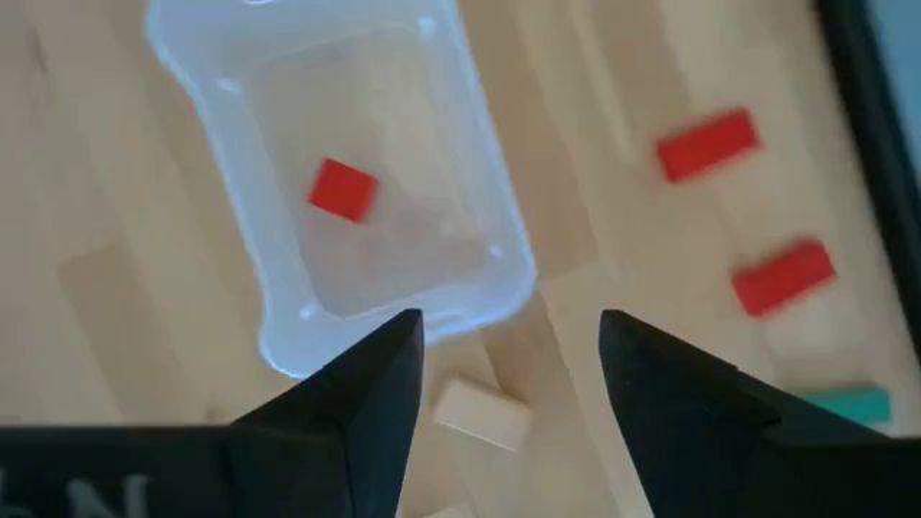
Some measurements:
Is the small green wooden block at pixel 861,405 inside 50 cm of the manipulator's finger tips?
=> Yes
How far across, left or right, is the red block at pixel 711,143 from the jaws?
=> Approximately 15.4 cm to the right.
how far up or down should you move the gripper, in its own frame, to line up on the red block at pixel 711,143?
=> It's 2.0 cm up.
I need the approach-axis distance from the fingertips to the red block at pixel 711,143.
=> It's 21.5 cm.
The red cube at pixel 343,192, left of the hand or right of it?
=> I'd say left.
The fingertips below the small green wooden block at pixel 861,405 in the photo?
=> No.
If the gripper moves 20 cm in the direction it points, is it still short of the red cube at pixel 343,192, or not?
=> No
